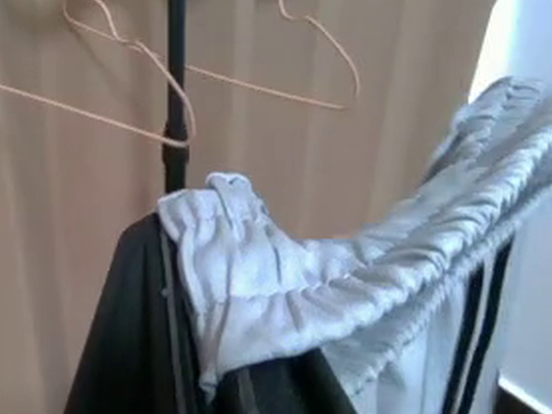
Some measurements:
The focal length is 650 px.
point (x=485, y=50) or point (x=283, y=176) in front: Point (x=283, y=176).
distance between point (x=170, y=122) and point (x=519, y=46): 3 feet.
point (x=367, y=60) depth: 4 feet.
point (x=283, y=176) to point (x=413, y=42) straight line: 1 foot.
